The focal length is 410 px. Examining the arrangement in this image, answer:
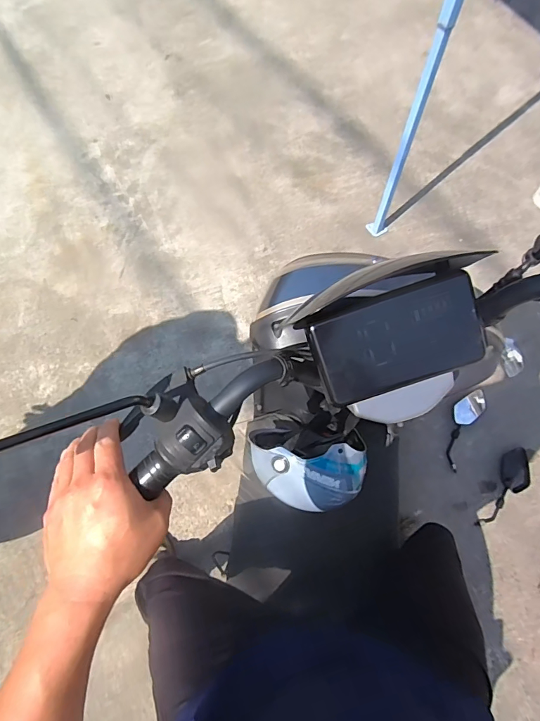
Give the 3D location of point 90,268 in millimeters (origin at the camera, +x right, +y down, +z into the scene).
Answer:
(-634, -324, 1446)

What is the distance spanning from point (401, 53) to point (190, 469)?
1982 millimetres

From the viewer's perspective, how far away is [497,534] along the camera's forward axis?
114.1 centimetres

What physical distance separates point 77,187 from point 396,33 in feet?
4.769

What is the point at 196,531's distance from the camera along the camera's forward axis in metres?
1.161

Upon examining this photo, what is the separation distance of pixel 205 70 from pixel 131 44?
36.4cm

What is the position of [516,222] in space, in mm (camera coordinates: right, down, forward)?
(892, -500, 1483)

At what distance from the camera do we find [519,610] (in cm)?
107.0

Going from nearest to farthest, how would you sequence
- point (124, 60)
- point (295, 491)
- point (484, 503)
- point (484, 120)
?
point (295, 491), point (484, 503), point (484, 120), point (124, 60)

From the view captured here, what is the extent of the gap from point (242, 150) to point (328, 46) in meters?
0.699

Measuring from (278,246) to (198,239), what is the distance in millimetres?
291

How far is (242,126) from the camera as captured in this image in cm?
157.5

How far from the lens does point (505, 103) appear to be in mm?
1576

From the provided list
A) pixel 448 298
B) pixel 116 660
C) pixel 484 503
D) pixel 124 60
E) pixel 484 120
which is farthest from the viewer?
pixel 124 60

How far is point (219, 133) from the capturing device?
5.209ft

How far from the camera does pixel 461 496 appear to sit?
117.5 centimetres

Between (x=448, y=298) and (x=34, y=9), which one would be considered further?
(x=34, y=9)

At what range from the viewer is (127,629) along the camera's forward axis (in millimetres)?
1063

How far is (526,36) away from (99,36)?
185.2 cm

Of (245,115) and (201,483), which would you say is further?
(245,115)

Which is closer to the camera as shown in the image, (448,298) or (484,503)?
(448,298)

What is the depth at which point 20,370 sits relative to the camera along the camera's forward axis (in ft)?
4.270

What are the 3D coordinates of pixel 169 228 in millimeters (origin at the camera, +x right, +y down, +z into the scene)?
(-370, -487, 1513)
